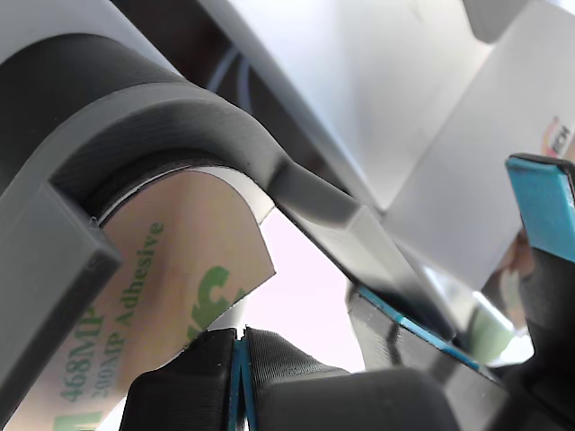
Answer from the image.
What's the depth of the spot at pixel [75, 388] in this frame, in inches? Approx. 4.5 in.
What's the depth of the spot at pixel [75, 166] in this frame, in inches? Approx. 3.9 in.
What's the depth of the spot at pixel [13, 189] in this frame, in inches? Approx. 3.9 in.
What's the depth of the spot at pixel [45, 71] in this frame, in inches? Approx. 4.8 in.
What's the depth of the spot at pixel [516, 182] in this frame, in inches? Approx. 6.9 in.
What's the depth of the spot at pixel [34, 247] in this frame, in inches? Approx. 3.5 in.
